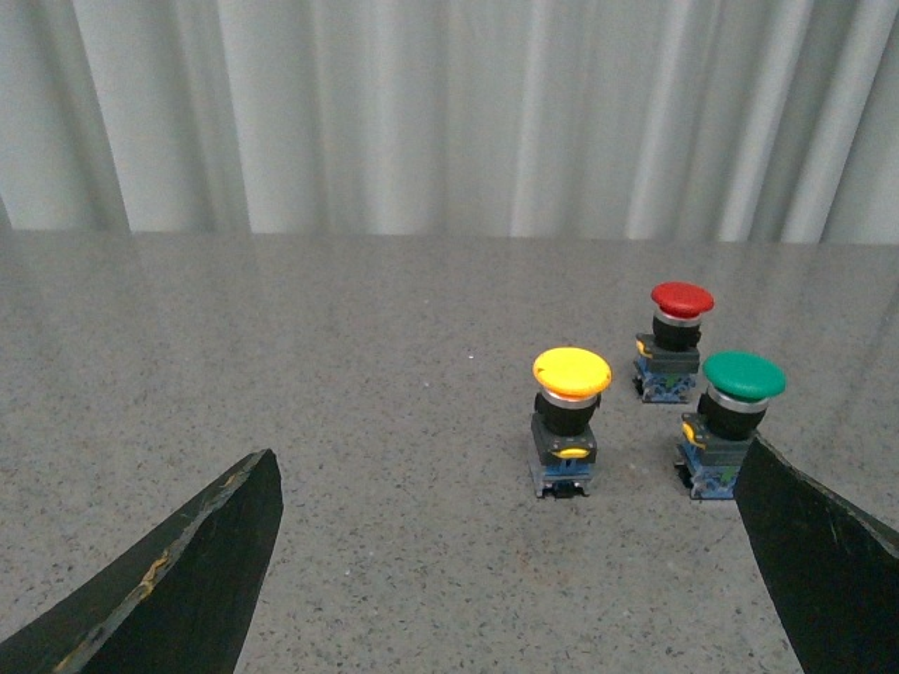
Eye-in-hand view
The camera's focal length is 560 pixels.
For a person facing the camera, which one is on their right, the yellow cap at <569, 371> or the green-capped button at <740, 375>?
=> the yellow cap
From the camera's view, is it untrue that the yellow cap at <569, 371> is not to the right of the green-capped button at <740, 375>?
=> no
